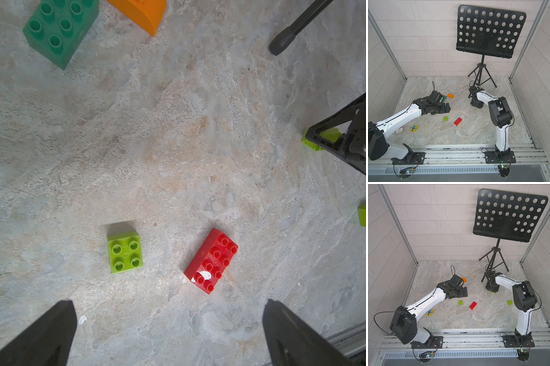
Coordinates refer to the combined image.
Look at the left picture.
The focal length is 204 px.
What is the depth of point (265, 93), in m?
0.254
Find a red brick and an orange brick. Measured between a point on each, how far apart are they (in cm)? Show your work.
Red brick: at (211, 259), depth ≈ 23.0 cm
Orange brick: at (139, 12), depth ≈ 18.9 cm
Offset in the image plane ≈ 23.9 cm
Depth offset = 23.0 − 18.9 = 4.1 cm
Distance = √(offset in the image plane² + depth offset²) = √(23.9² + 4.1²) = 24.2 cm
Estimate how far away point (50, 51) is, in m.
0.167
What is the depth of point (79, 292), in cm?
20.3
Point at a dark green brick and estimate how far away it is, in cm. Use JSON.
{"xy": [60, 28], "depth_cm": 16.6}
